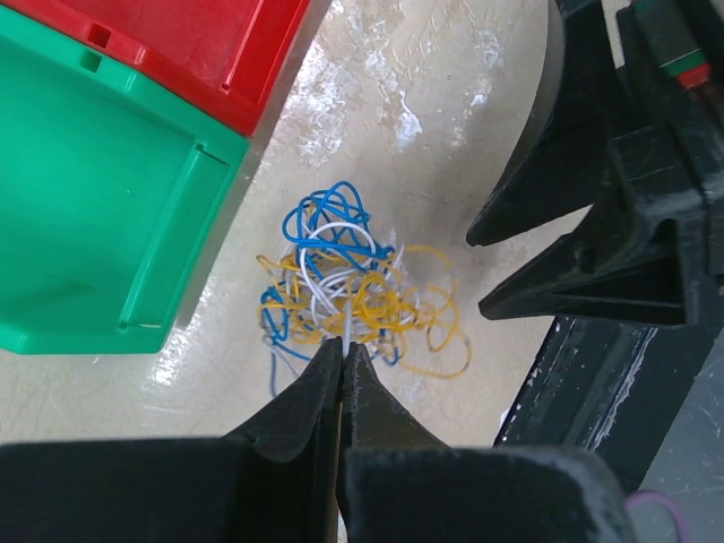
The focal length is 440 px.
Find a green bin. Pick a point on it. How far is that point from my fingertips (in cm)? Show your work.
Where the fingertips would meet: at (344, 348), depth ~ 14.8 cm
Green bin: at (117, 172), depth ~ 23.9 cm
Forward = object depth - fingertip depth = 23.9 - 14.8 = 9.1 cm
Right of the fingertips ~ -13.0 cm
Down from the fingertips ~ -8.0 cm
Straight-line distance = sqrt(forward**2 + right**2 + down**2) = sqrt(9.1**2 + (-13.0)**2 + (-8.0)**2) = 17.8 cm
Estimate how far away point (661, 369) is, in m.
0.296
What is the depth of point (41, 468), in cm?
3.2
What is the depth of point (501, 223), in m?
0.205
